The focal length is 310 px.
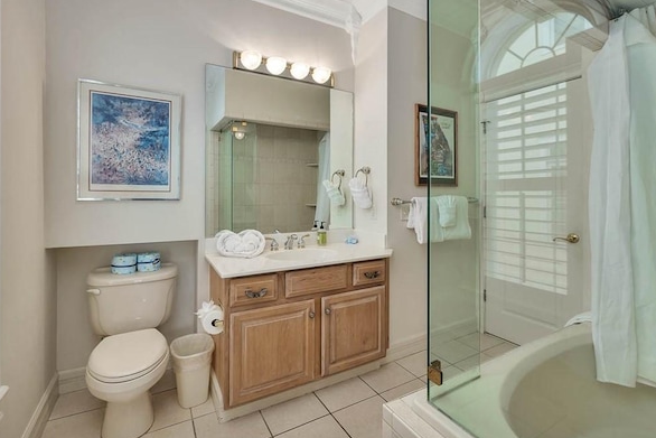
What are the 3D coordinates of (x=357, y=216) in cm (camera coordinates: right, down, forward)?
(24, -2, 253)

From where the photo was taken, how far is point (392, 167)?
2.28 meters

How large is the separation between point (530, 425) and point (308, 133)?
207 cm

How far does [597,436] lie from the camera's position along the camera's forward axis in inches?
48.4

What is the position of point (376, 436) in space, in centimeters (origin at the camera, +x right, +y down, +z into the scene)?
(24, 108, 157)

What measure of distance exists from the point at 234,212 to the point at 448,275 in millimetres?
1401

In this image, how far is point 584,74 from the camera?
164cm

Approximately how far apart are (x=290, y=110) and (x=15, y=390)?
2055mm

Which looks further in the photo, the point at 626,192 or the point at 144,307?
the point at 144,307

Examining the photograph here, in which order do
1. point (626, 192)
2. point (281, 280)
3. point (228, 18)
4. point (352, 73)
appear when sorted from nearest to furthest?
point (626, 192)
point (281, 280)
point (228, 18)
point (352, 73)

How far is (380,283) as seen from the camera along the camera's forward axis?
209cm

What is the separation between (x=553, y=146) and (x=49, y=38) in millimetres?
2884

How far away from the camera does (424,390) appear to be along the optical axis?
1097 millimetres

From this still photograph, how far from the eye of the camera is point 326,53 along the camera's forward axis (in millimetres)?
2443

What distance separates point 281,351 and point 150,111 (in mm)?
1593

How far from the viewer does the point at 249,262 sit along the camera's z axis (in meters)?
1.80

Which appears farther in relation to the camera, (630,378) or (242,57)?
(242,57)

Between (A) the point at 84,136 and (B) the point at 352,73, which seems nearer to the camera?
(A) the point at 84,136

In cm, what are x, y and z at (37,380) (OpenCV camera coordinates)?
(-140, 77, 154)

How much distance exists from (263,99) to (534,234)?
203 centimetres

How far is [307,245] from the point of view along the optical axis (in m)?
2.36

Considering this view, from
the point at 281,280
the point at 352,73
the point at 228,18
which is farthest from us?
the point at 352,73

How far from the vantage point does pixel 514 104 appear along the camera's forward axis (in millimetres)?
1984
